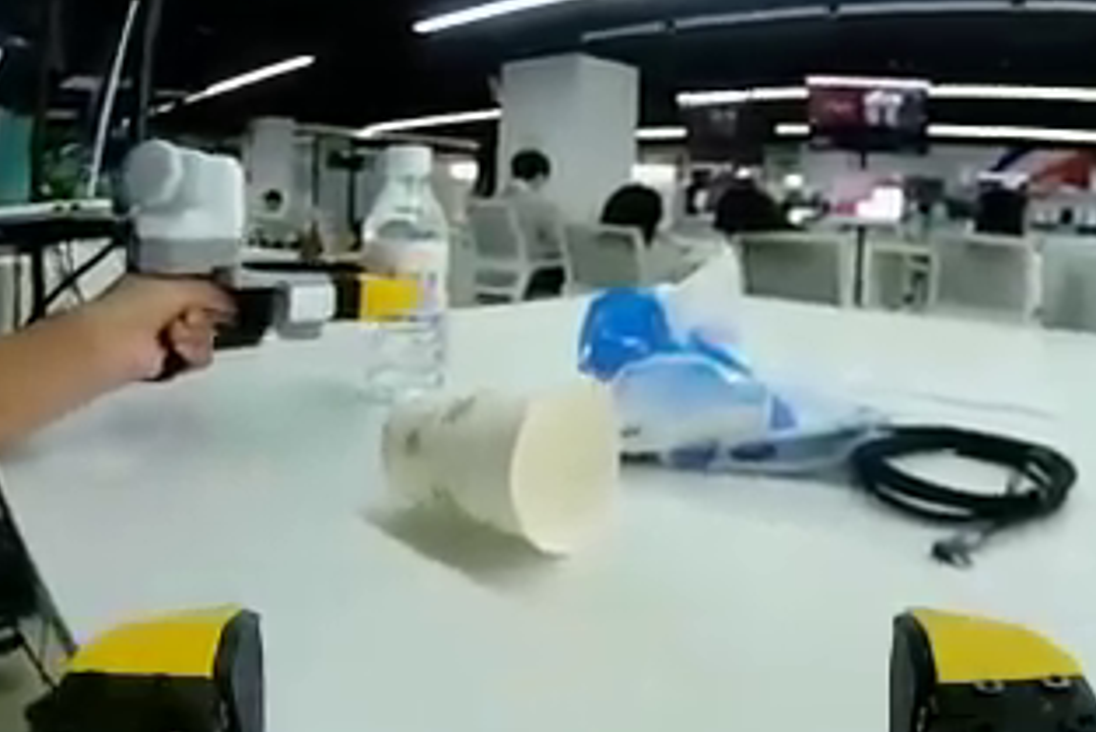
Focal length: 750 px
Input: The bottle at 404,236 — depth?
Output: 20.0 inches
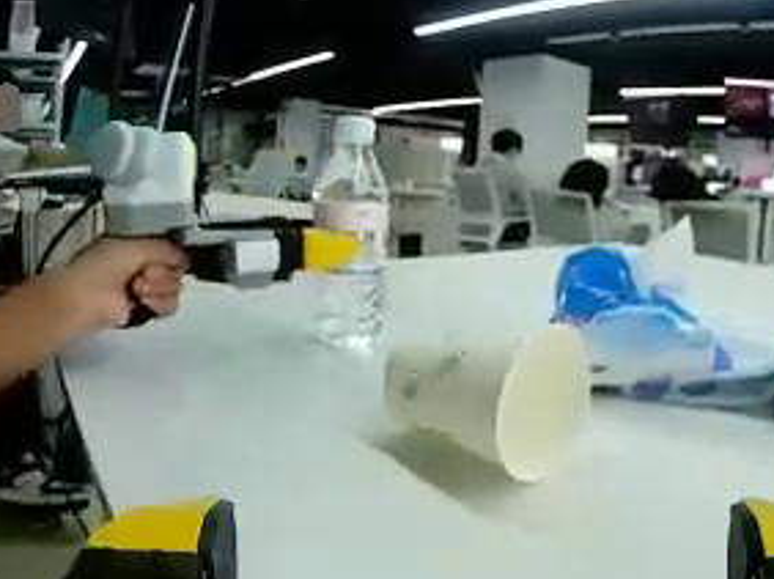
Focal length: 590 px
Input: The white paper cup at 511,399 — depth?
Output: 10.0 inches
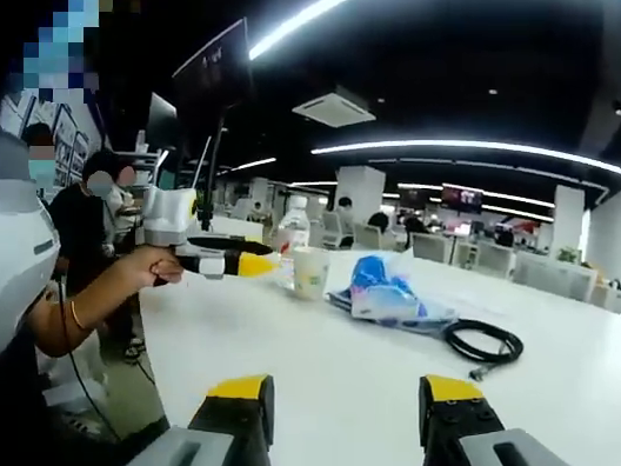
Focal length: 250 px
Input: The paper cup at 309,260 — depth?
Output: 16.6 inches
